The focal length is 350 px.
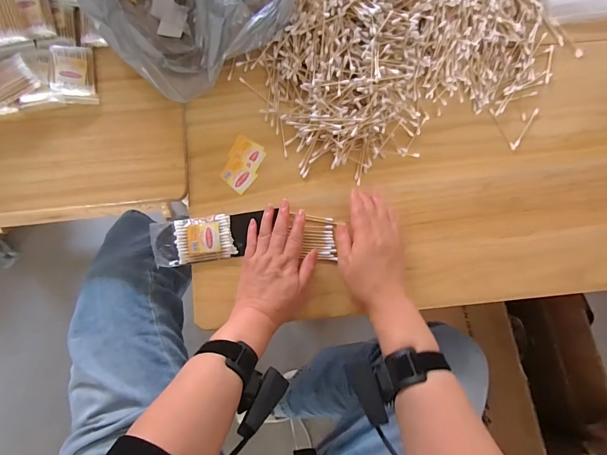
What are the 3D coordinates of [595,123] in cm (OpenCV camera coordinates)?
(42.8, -15.5, 56.9)

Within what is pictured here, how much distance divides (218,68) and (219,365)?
0.390 m

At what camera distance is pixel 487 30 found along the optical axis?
1.806 feet

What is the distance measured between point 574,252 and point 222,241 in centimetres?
49.4

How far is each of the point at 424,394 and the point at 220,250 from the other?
291 millimetres

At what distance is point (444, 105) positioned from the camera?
55.3cm

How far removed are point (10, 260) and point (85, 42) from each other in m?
0.712

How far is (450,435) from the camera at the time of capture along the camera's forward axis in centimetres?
33.9

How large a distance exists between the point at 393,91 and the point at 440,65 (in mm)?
93

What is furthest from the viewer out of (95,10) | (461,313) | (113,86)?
(461,313)

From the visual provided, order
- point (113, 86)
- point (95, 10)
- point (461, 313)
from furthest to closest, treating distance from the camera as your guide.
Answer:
point (461, 313) > point (113, 86) > point (95, 10)

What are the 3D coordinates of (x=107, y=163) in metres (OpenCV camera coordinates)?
(-0.281, -0.091, 0.476)

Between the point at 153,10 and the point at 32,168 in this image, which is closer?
the point at 32,168

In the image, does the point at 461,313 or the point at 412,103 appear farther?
the point at 461,313

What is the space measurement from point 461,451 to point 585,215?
0.404m

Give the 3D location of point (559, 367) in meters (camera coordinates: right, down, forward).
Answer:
(0.466, 0.259, 0.700)

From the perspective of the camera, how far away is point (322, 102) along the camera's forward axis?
0.503 meters

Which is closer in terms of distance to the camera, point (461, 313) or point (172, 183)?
point (172, 183)

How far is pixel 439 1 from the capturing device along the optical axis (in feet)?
1.614

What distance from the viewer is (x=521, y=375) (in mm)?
622

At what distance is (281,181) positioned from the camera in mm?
510

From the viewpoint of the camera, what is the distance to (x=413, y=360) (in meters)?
0.383

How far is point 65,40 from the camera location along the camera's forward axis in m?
0.488
